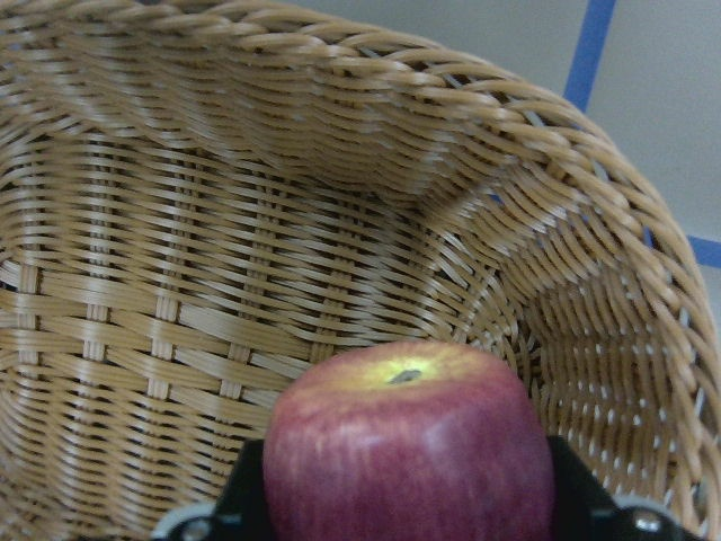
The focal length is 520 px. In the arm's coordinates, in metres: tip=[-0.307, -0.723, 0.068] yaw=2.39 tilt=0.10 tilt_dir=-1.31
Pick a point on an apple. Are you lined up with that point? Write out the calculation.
Apple: at (399, 440)
Where the gripper would land: (404, 402)
Offset right in the picture ≈ 0.001 m
Offset up in the picture ≈ 0.023 m (measured in the arm's xy plane; from this camera angle, the point appears below the landing spot)
Picture right, in the arm's axes = (cos(yaw), sin(yaw)) = (cos(2.39), sin(2.39)) = (-0.731, 0.683)
Picture up, in the arm's axes = (-sin(yaw), cos(yaw)) = (-0.683, -0.731)
Move = offset right × picture right + offset up × picture up = 0.001 × (-0.731, 0.683) + 0.023 × (-0.683, -0.731) = (-0.016, -0.016) m
Goal = tip + move = (-0.307, -0.723) + (-0.016, -0.016) = (-0.323, -0.739) m
Distance to move = √((-0.016)² + (-0.016)²) = 0.023 m
Lined up (within 0.02 m)? 0.023 ≥ 0.02, so no
